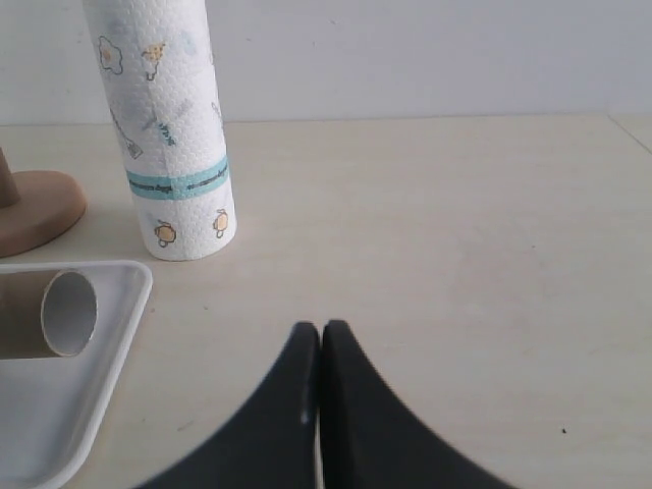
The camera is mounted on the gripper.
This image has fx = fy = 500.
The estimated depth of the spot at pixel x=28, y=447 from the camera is 0.29 meters.
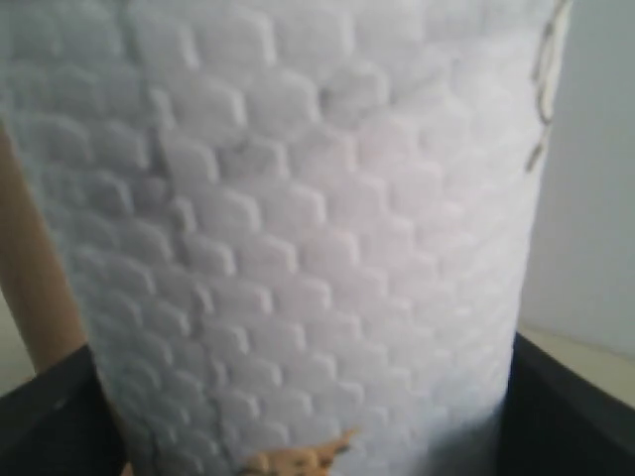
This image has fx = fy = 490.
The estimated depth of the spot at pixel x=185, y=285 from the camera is 0.06 meters.
